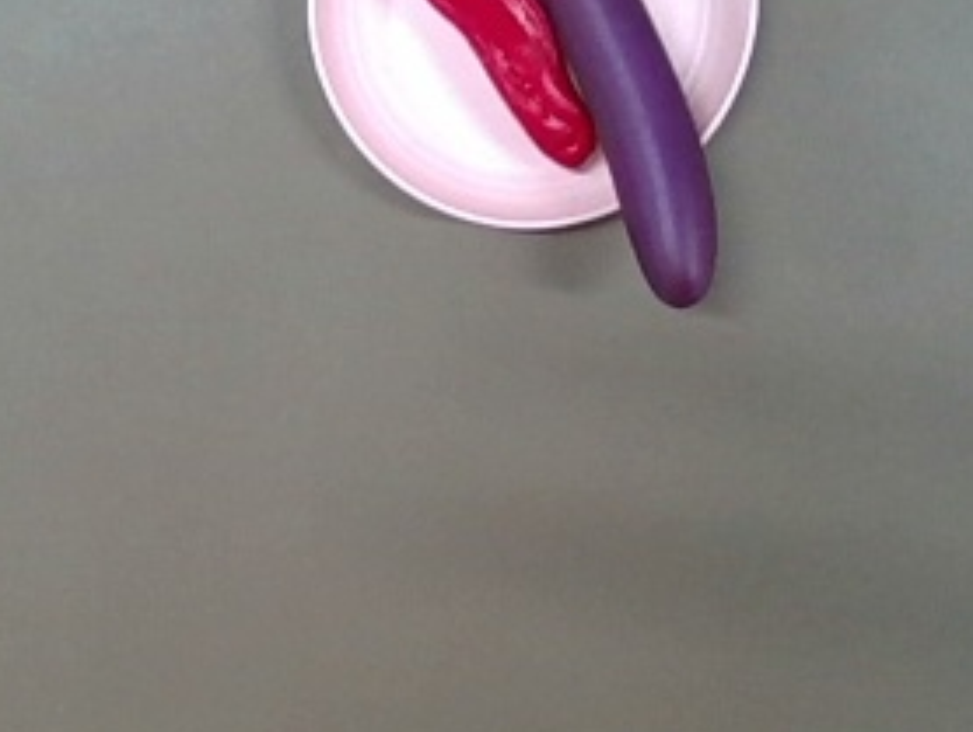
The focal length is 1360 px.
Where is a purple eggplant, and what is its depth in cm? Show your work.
Location: (610, 43)
Edge pixels: (558, 35), (643, 1)
Span in pixels = √((643 - 558)² + (35 - 1)²) = 92 px
Real span ≈ 3.7 cm
Depth = focal length × real span / span in pixels = 1360 × 3.7 / 92 = 54.7 cm
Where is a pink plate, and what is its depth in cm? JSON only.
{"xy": [407, 89], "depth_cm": 62.5}
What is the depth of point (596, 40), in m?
0.565
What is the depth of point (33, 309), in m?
0.655
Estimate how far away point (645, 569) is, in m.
0.663
